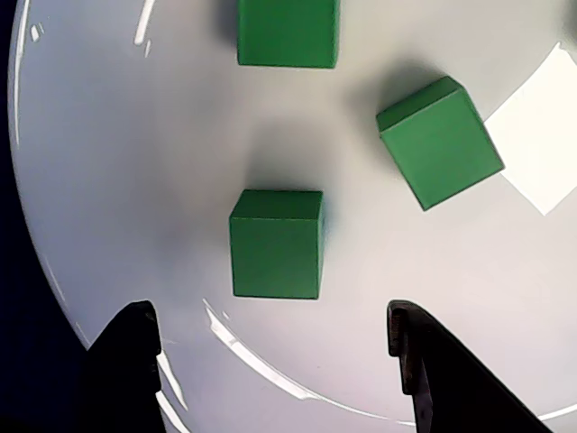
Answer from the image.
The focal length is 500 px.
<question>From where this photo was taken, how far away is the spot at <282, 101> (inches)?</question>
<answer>Close to 4.6 in.</answer>
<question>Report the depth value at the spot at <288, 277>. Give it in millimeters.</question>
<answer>It's roughly 114 mm from the lens.</answer>
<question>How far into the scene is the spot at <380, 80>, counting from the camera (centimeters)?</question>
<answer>About 11.4 cm from the camera.</answer>
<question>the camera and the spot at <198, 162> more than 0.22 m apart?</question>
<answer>no</answer>
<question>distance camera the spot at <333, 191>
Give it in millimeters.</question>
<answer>122 mm from the camera.</answer>
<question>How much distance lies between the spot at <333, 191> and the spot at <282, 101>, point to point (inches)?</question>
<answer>1.0 in or so.</answer>
